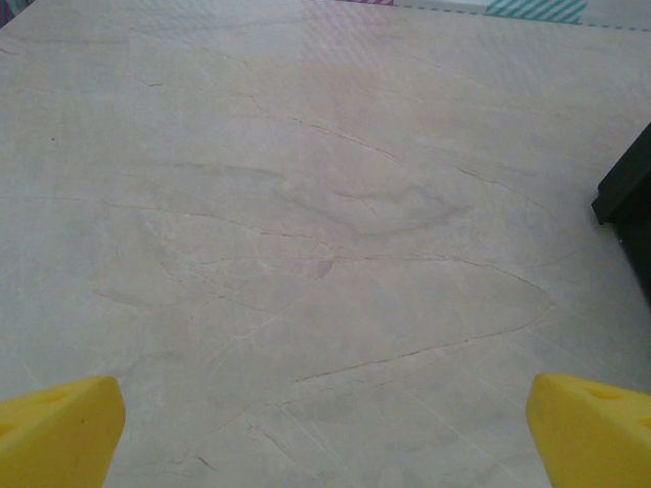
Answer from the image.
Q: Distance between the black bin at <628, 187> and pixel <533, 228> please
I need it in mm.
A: 43
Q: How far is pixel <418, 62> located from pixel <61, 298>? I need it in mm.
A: 273
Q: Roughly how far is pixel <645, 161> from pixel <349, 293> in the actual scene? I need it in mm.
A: 144
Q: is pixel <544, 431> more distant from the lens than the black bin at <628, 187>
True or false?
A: False
